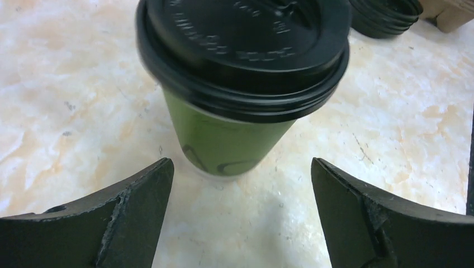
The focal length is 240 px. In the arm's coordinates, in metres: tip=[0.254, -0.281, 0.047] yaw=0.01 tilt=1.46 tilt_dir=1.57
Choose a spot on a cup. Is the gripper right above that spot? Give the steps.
Cup: at (246, 61)
Where the gripper would land: (240, 165)
Gap right in the image ≈ -0.010 m (measured in the arm's xy plane; from this camera angle, the point appears right of the landing spot)
Gap up in the image ≈ -0.009 m (measured in the arm's xy plane; from this camera angle, the point appears above the landing spot)
Image right, in the arm's axes = (cos(yaw), sin(yaw)) = (cos(0.01), sin(0.01)) = (1.000, 0.010)
Image up, in the arm's axes = (-sin(yaw), cos(yaw)) = (-0.010, 1.000)
Move = gap right × image right + gap up × image up = -0.010 × (1.000, 0.010) + (-0.009) × (-0.010, 1.000) = (-0.010, -0.009) m
Target = tip + move = (0.254, -0.281) + (-0.010, -0.009) = (0.244, -0.290) m
Length of the move = √((-0.010)² + (-0.009)²) = 0.013 m
Lined up (within 0.02 m)? 0.013 < 0.02, so yes
